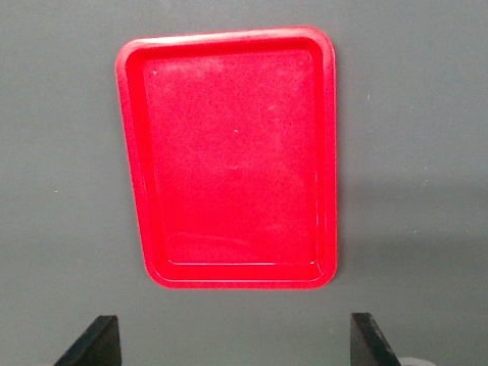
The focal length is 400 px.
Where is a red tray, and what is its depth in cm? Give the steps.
Location: (230, 111)
Opposite edges: (224, 33), (233, 288)
Size in pixels = sqrt((233 - 224)^2 + (288 - 33)^2) = 255 px
Real size: about 33.2 cm
Distance from the camera = focal length * real size / size in pixels = 400 * 33.2 / 255 = 52.1 cm
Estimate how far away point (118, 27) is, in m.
0.49
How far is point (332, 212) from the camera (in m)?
0.51
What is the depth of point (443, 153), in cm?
49.3
